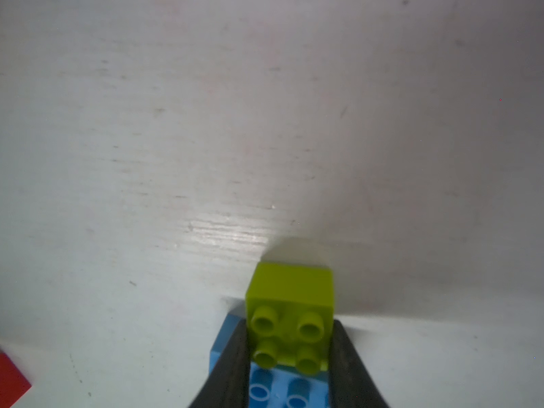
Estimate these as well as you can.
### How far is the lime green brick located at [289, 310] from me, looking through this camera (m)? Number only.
0.082

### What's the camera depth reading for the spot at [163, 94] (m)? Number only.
0.081

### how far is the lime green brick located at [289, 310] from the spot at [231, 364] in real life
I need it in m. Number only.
0.024

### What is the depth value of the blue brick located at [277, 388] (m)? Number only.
0.097

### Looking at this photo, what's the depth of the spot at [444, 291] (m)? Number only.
0.091

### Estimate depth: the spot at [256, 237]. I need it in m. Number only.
0.097

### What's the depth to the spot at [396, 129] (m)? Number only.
0.073

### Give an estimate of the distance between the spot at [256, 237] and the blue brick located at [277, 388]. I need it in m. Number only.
0.060

